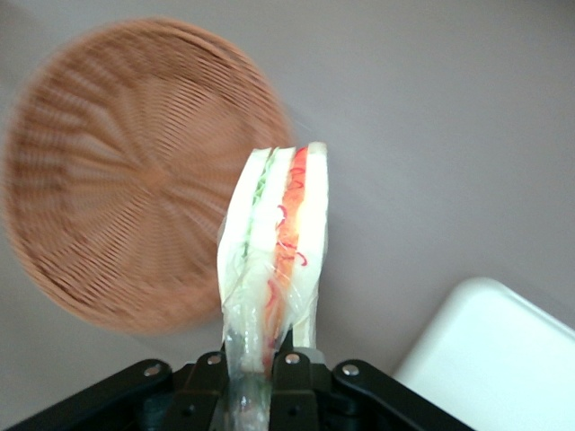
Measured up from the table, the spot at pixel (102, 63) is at 3.9 cm.
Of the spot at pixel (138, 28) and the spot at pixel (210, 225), the spot at pixel (138, 28) is higher.
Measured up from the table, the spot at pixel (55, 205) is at 2.2 cm.
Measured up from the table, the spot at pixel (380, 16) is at 0.0 cm.
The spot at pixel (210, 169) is 1.6 cm above the table.
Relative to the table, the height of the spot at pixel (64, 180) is 1.6 cm.
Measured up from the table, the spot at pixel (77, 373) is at 0.0 cm.
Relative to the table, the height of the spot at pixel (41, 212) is 3.2 cm.
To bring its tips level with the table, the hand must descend 19.7 cm.
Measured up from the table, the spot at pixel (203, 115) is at 1.6 cm.
